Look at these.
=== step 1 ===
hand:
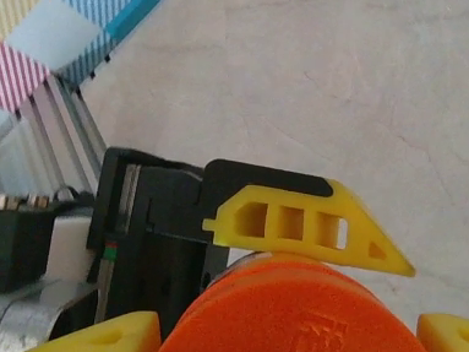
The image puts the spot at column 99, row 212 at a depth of 6.3 inches.
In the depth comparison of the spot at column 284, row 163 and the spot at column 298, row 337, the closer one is the spot at column 298, row 337.
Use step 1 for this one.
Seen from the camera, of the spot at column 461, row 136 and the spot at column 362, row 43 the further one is the spot at column 362, row 43.
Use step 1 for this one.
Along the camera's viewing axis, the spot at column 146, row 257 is 6.1 inches out.
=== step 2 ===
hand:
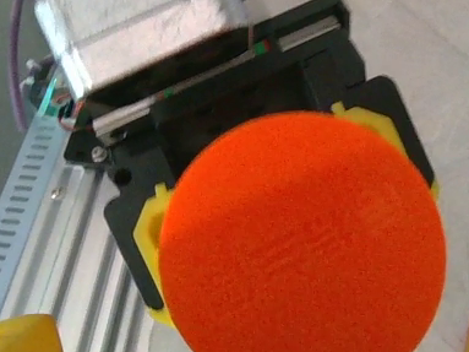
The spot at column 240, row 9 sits 3.9 inches from the camera.
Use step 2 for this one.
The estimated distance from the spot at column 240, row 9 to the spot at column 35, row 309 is 14.3 inches.
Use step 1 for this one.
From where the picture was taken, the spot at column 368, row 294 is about 3.0 inches away.
